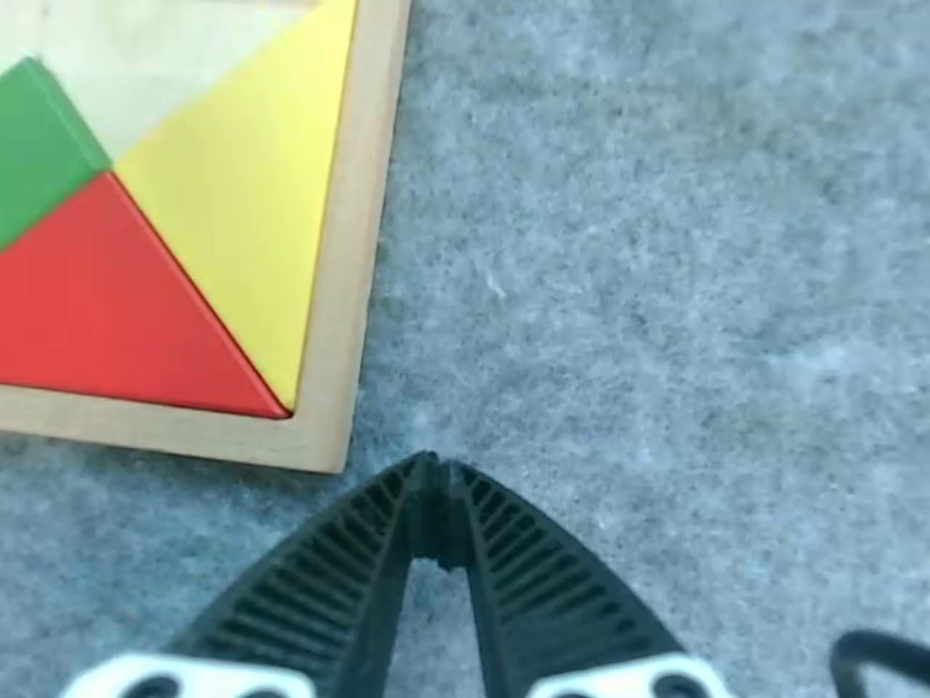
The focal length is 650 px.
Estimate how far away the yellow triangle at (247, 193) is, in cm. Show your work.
True size ≈ 4.6 cm
Endpoints: (118, 173), (325, 205)
Size in pixels = sqrt((325 - 118)^2 + (205 - 173)^2) = 209 px
Distance = focal length * true size / size in pixels = 650 * 4.6 / 209 = 14.3 cm
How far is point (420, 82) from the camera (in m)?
0.15
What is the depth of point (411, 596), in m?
0.13
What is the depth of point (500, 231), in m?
0.14
